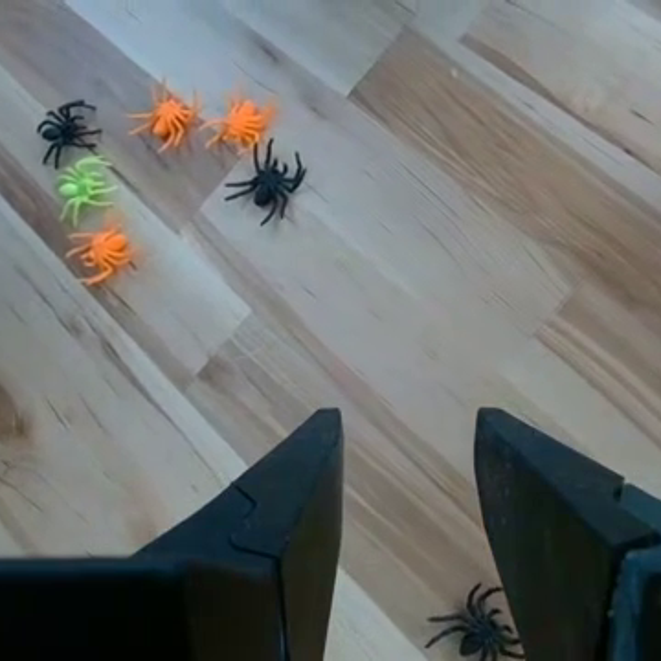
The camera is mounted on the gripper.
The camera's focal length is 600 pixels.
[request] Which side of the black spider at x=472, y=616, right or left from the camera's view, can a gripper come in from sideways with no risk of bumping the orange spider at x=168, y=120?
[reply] Right
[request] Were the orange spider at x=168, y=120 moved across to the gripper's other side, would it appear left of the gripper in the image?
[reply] No
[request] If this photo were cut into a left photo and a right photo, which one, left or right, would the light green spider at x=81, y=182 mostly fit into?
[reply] Left
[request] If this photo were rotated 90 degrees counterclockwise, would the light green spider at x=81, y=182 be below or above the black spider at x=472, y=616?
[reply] Below
